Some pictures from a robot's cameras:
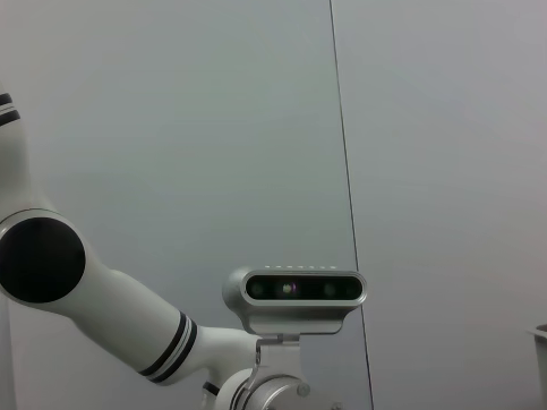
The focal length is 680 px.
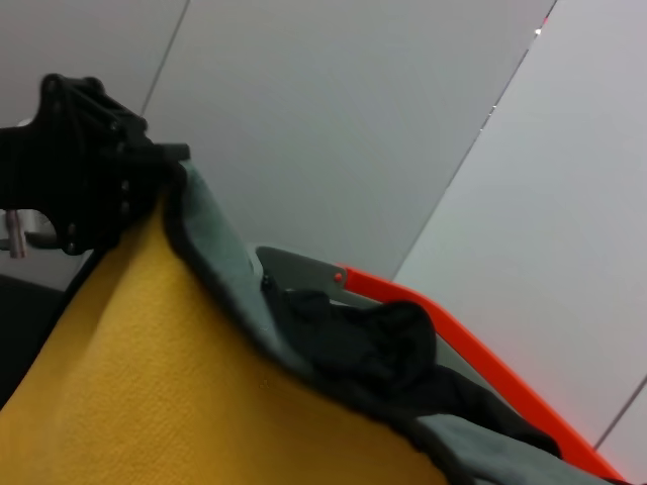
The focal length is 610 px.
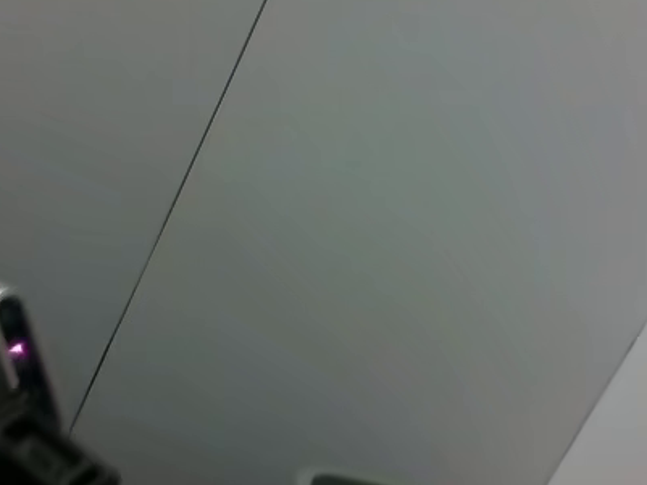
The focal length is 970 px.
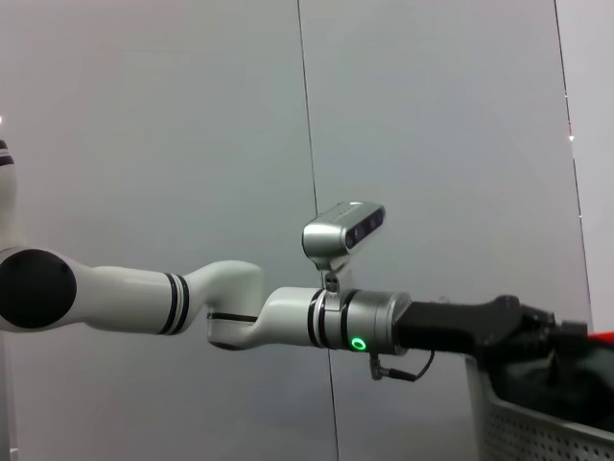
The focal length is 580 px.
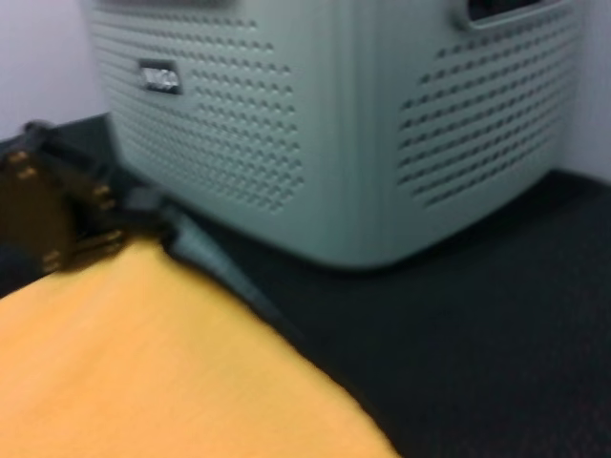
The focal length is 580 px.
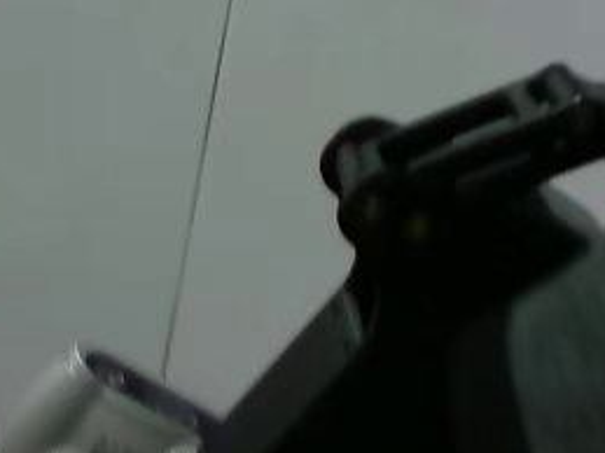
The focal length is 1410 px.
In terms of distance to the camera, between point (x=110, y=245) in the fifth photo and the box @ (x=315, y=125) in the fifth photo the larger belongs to point (x=110, y=245) in the fifth photo.
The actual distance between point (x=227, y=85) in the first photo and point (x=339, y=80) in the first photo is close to 132 mm.
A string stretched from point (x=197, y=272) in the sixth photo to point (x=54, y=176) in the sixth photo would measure 89 mm.
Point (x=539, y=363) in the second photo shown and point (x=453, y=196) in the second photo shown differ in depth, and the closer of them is point (x=539, y=363) in the second photo shown.
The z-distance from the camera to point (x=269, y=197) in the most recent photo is 758 mm.
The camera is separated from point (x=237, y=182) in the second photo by 730 mm.
